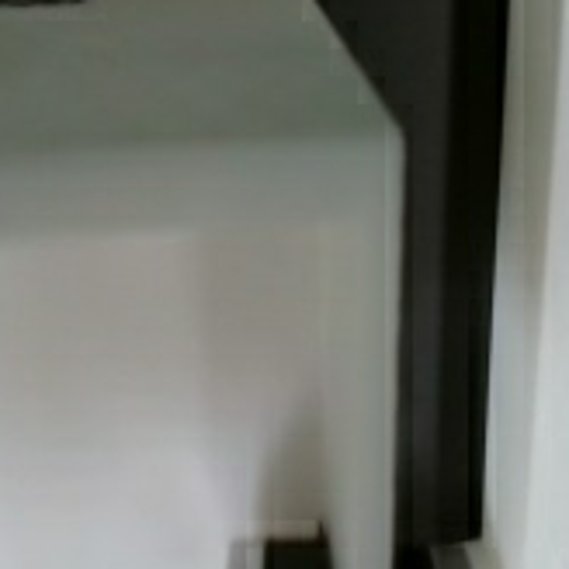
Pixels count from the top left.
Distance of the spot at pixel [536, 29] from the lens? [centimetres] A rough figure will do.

15 centimetres

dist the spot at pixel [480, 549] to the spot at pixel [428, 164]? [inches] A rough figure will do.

4 inches

